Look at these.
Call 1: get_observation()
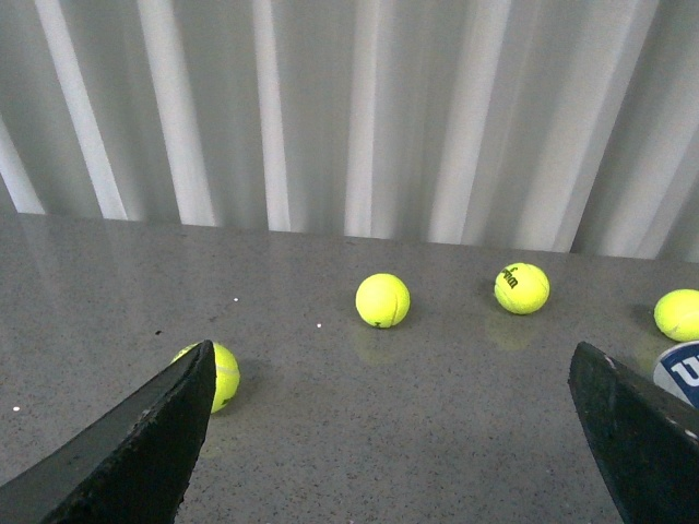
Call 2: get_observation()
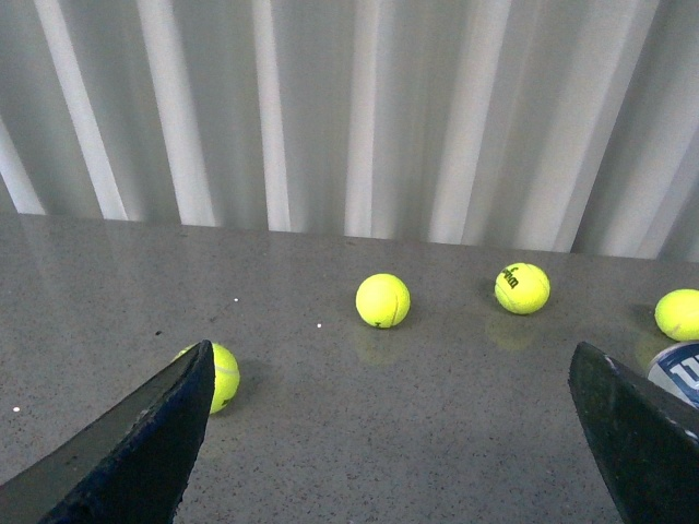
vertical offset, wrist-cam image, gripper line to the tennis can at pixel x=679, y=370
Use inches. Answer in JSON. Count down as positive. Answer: {"down_in": 7.8}
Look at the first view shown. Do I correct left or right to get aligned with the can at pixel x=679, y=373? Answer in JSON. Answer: {"value": "right"}
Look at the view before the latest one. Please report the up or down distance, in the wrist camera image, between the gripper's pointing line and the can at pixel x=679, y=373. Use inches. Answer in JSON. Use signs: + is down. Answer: {"down_in": 8.1}
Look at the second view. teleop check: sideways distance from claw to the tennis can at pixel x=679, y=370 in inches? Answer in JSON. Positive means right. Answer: {"right_in": 11.1}
